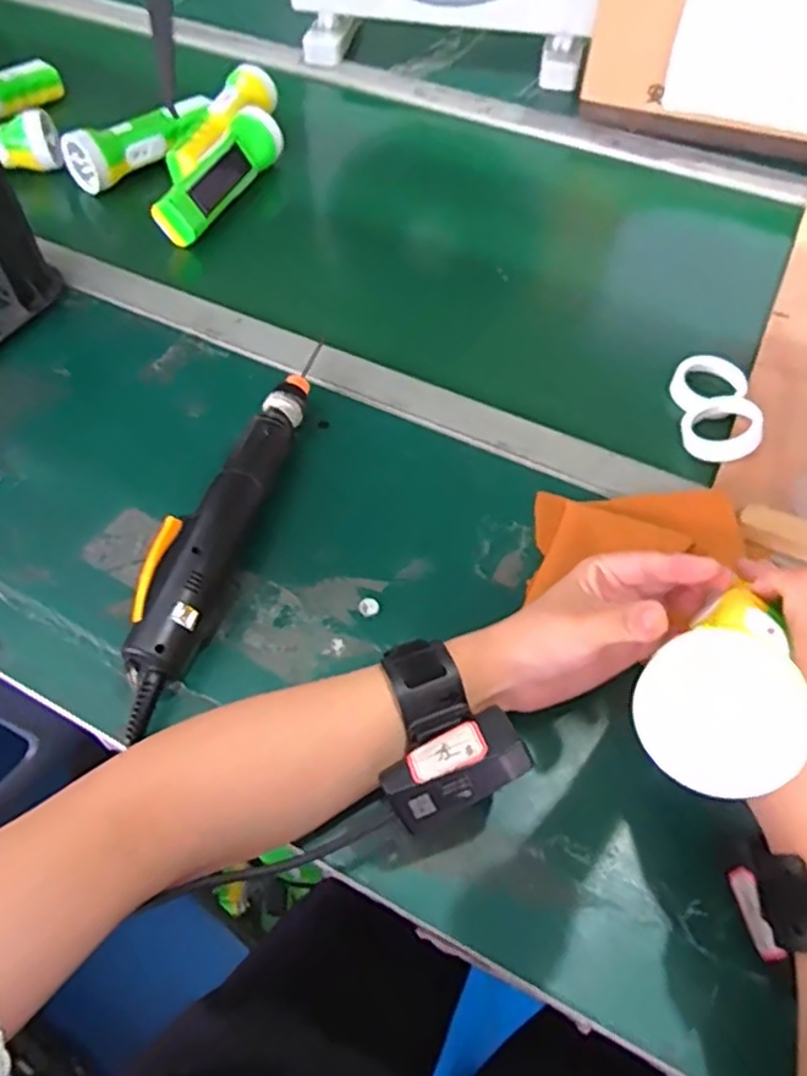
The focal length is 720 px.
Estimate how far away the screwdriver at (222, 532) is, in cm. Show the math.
Opposite edges: (283, 380), (131, 744)
Real size parallel to the image plane ≈ 26.1 cm
Size in the image = √((283 - 131)² + (744 - 380)²) = 394 px
Depth = focal length × real size / size in the image = 720 × 26.1 / 394 = 47.7 cm
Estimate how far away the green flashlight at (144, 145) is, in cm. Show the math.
Opposite edges: (60, 144), (210, 102)
Real size parallel to the image plane ≈ 16.2 cm
Size in the image = √((210 - 60)² + (144 - 102)²) = 156 px
Depth = focal length × real size / size in the image = 720 × 16.2 / 156 = 74.8 cm
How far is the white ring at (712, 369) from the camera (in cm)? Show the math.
Opposite edges: (668, 388), (748, 387)
Real size parallel to the image plane ≈ 6.3 cm
Size in the image = √((748 - 668)² + (388 - 387)²) = 80 px
Depth = focal length × real size / size in the image = 720 × 6.3 / 80 = 56.7 cm
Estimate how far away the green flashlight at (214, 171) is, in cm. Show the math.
Opposite edges: (163, 232), (275, 120)
Real size parallel to the image plane ≈ 15.6 cm
Size in the image = √((275 - 163)² + (232 - 120)²) = 158 px
Depth = focal length × real size / size in the image = 720 × 15.6 / 158 = 71.1 cm
